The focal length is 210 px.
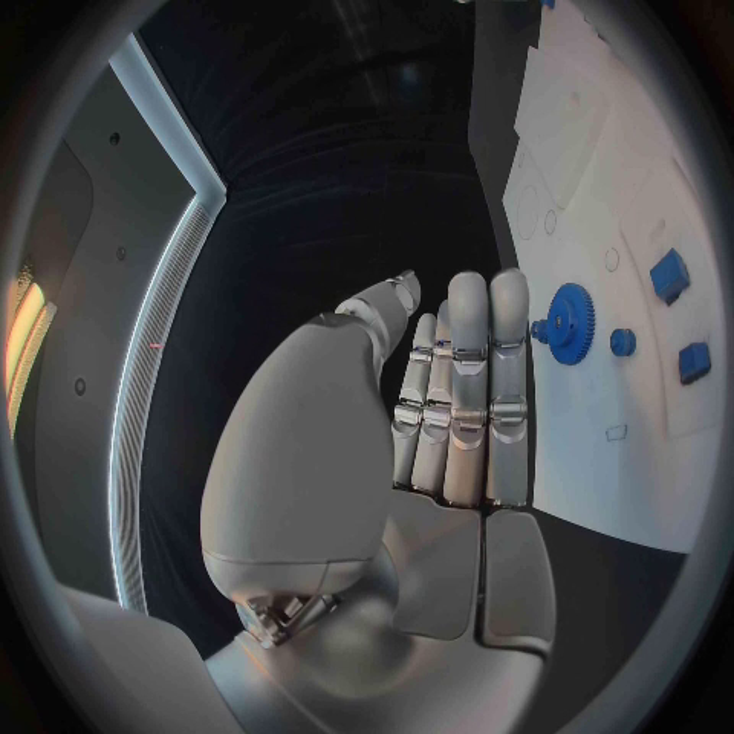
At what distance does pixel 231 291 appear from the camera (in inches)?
34.65

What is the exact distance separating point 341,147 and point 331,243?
489 mm

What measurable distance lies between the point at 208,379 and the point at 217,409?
14.5 cm

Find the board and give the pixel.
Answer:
(612,442)

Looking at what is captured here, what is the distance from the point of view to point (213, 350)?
84.9 cm

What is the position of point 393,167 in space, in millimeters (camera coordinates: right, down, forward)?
(97, -665, 708)

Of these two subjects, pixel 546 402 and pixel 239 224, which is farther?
pixel 239 224

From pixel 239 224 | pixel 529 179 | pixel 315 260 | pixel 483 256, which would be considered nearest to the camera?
pixel 529 179

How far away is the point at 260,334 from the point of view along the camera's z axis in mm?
775

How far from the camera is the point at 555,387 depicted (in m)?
0.167

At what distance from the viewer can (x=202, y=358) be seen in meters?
0.866

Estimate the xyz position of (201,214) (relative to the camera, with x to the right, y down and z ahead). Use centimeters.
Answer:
(-123.3, -89.0, 105.2)

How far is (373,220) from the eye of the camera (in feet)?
2.308

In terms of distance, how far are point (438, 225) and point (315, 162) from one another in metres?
0.706

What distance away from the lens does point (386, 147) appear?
72.9cm

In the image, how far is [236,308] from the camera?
0.848m

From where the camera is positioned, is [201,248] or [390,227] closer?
[390,227]

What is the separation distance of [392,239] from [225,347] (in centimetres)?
81.6
